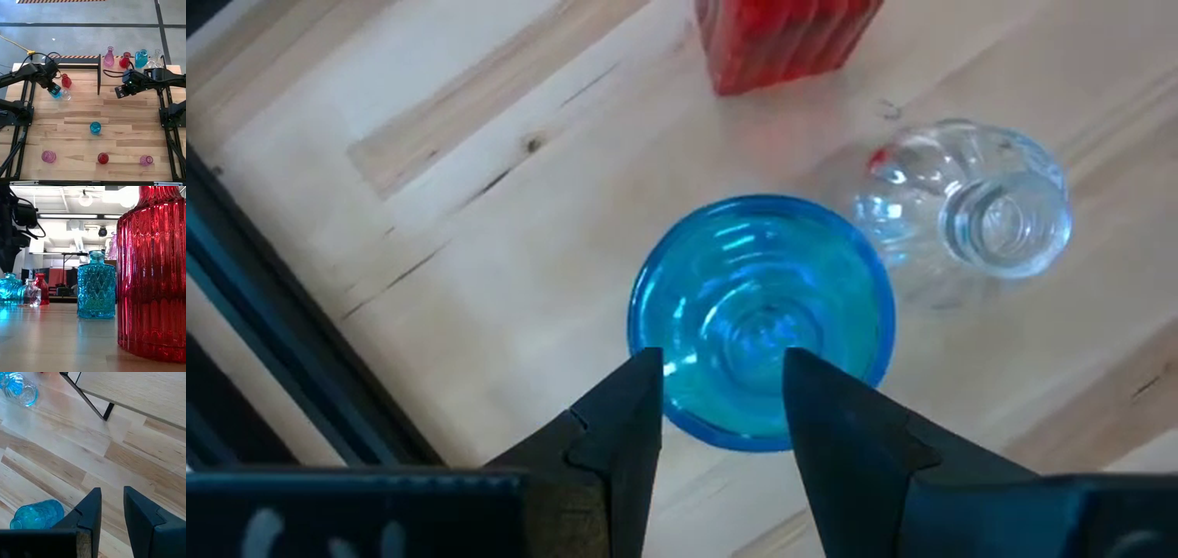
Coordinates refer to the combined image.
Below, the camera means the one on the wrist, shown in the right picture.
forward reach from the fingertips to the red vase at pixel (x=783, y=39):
0.067 m
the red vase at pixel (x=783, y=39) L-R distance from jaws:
Right 0.019 m
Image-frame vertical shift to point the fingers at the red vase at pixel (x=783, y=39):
Up
